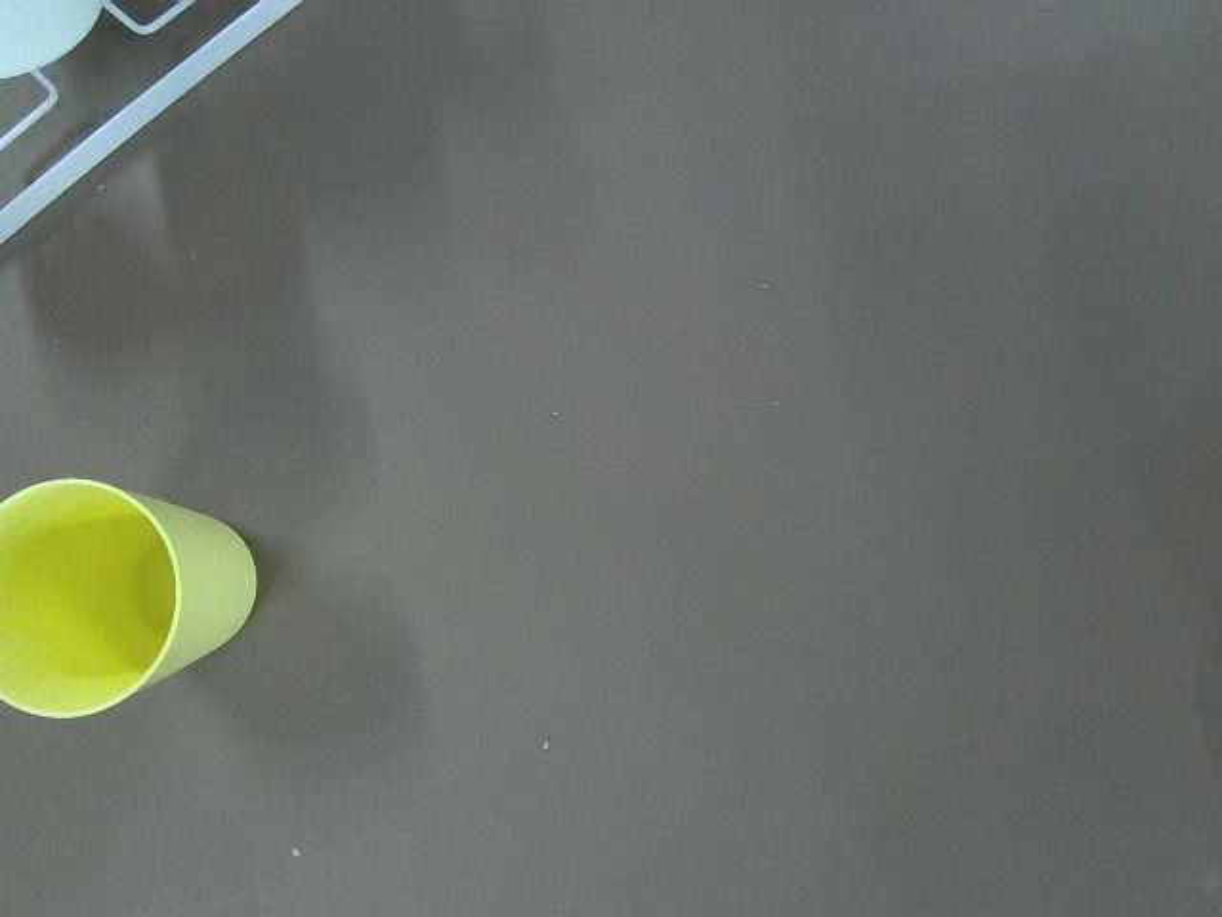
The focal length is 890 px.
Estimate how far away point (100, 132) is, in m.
0.365
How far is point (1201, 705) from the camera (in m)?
0.344
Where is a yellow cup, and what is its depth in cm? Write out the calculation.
Pixel: (107, 597)
Endpoints: (129, 493), (129, 696)
Size in the image = 696 - 493 = 203 px
Actual size ≈ 7.0 cm
Depth = focal length × actual size / size in the image = 890 × 7.0 / 203 = 30.7 cm
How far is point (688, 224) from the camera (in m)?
0.364
